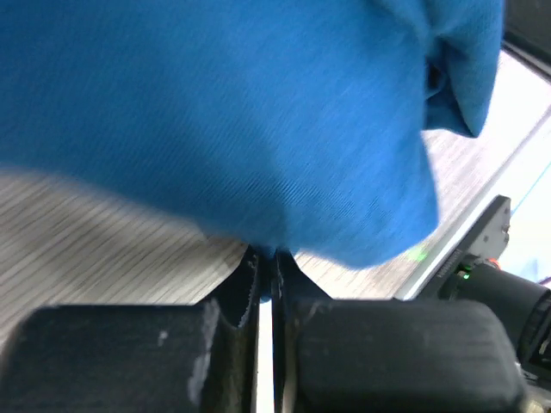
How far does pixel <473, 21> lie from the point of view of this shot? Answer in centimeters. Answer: 11.4
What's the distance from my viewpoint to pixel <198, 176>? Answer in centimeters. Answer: 10.6
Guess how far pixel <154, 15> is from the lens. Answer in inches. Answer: 3.4
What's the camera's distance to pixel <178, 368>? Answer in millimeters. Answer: 30
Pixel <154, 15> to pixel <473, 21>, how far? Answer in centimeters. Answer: 10.3
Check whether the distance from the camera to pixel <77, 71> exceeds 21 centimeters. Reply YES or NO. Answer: NO
